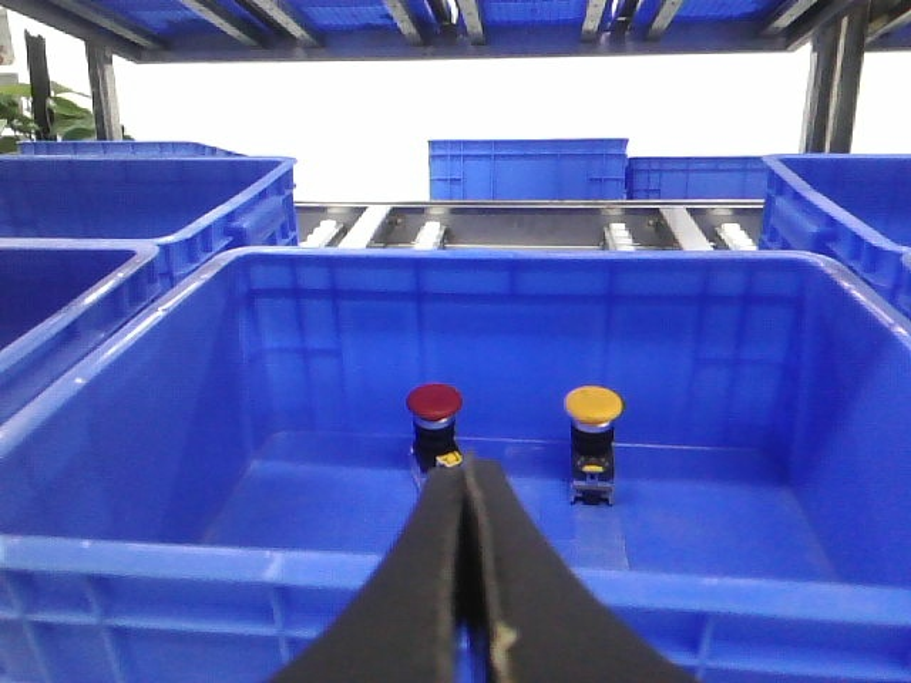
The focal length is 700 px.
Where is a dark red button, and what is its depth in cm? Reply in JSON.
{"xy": [432, 401], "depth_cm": 48.3}
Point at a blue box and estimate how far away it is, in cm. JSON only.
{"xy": [80, 313], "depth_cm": 42.5}
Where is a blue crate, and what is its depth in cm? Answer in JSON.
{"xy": [207, 484], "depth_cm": 47.1}
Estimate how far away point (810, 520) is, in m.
0.465
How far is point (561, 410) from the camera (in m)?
0.545
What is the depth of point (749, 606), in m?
0.211
